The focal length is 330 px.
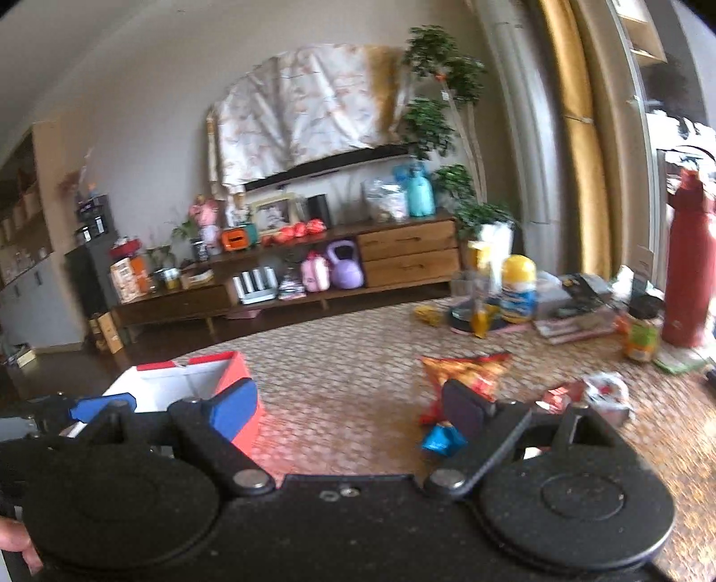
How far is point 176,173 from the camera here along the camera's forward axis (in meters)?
1.954

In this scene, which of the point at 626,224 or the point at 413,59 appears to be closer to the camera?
the point at 626,224

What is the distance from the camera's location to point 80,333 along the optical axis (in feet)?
7.583

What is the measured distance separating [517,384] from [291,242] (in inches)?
60.82

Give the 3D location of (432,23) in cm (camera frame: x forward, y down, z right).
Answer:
(132.0, -156.1, 44.8)

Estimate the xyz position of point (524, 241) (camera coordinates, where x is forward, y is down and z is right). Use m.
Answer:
(1.587, -0.340, 0.915)

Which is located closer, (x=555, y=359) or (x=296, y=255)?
(x=555, y=359)

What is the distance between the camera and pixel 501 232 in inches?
60.31

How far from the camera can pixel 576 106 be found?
1047 millimetres

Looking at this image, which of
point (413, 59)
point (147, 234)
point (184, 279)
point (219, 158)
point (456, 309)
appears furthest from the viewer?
point (147, 234)

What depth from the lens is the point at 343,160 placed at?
1746 millimetres

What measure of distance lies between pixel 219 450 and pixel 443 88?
1762mm

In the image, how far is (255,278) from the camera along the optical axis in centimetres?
200.4

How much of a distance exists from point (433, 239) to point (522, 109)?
809 mm

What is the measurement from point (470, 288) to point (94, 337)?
2767 millimetres

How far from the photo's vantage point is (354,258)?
1.756m

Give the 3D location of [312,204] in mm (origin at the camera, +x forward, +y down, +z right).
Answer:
(1881, -583, -232)

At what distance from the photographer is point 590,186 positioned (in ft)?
3.830

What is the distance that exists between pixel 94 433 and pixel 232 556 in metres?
0.056

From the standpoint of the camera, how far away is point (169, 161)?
6.309 ft

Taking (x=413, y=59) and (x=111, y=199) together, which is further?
(x=111, y=199)

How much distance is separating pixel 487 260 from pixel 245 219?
5.853 feet

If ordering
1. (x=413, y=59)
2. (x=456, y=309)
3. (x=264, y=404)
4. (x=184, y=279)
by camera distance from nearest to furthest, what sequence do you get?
(x=264, y=404)
(x=456, y=309)
(x=413, y=59)
(x=184, y=279)
